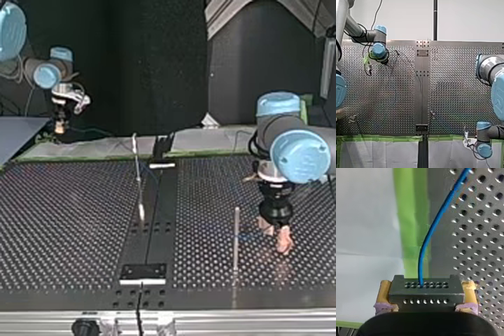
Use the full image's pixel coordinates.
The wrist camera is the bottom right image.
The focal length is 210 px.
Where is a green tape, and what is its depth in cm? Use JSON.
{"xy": [410, 220], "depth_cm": 29.1}
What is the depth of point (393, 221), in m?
0.296
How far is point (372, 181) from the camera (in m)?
0.266
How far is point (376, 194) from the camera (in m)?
0.275
